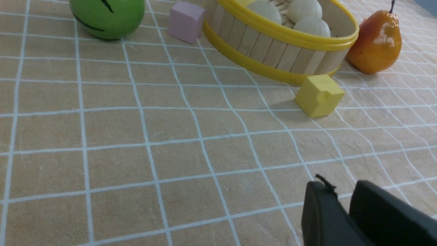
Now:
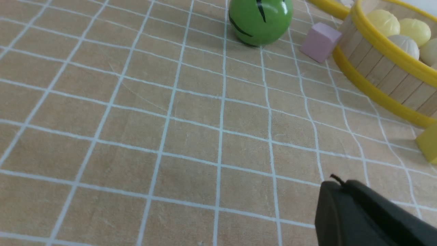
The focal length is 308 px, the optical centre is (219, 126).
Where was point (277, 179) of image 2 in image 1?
[160, 184]
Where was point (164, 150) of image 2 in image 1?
[11, 196]
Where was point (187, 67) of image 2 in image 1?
[30, 83]
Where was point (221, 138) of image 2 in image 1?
[85, 158]
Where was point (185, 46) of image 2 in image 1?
[25, 58]
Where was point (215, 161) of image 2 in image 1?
[82, 188]
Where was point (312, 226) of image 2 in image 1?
[206, 222]
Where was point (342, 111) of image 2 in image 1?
[221, 90]
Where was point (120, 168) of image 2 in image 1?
out of view
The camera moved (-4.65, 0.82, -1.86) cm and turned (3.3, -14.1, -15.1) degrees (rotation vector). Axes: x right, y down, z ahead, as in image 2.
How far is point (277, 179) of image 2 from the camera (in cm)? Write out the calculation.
In image 1: (160, 184)
Lens distortion: small
With the camera's turn undone = (160, 184) rotated by (-3.3, 14.1, 15.1) degrees = (220, 194)
Shift in x = 220 - 277 = -57 px
Pixels from centre = 220 - 219 = 1 px
Depth = (focal length * move right - pixels from centre * move ahead) / shift = (308 * (-4.65) - 1 * (-1.86)) / (-57) = (-1432.2 - (-1.86)) / (-57) = -1430.34 / (-57) = 25.1 cm
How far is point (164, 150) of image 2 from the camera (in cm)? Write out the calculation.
In image 1: (11, 196)
Lens distortion: small
With the camera's turn undone = (11, 196) rotated by (-3.3, 14.1, 15.1) degrees = (94, 164)
Shift in x = 94 - 164 = -70 px
Pixels from centre = 94 - 219 = -125 px
Depth = (focal length * move right - pixels from centre * move ahead) / shift = (308 * (-4.65) - (-125) * (-1.86)) / (-70) = (-1432.2 - 232.5) / (-70) = -1664.7 / (-70) = 23.8 cm
